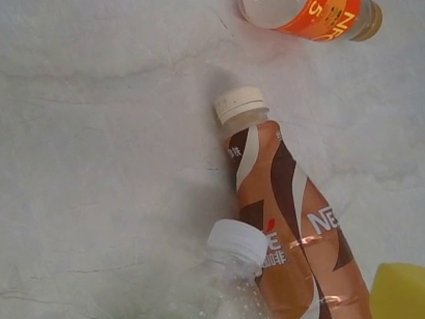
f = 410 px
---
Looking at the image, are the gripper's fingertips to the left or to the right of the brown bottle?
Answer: Left.
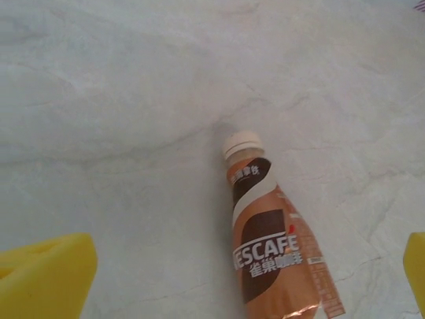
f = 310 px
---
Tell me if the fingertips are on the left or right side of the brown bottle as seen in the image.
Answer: Left.
